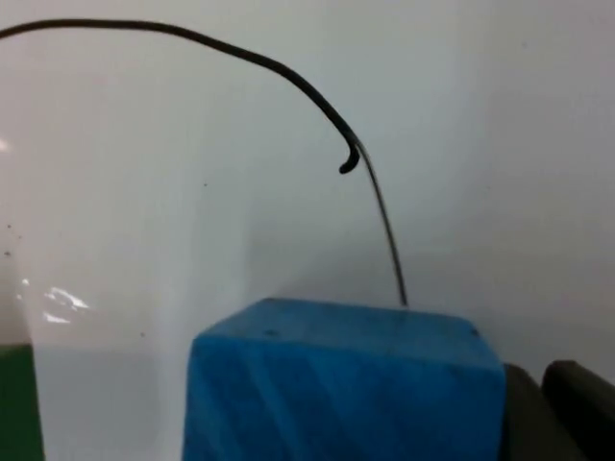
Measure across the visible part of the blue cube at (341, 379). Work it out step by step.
Actual size ≈ 5.2 cm
Edges: (187, 379), (504, 379)
Apparent size = 504 − 187 = 317 px
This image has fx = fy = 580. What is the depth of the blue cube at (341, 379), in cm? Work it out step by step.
Distance from the camera = focal length × actual size / apparent size = 580 × 5.2 / 317 = 9.5 cm
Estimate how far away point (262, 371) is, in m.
0.097
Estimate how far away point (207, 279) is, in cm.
15.4
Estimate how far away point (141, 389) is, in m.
0.159
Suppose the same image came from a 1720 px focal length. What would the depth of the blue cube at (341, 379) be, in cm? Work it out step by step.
Distance from the camera = focal length × actual size / apparent size = 1720 × 5.2 / 317 = 28.2 cm
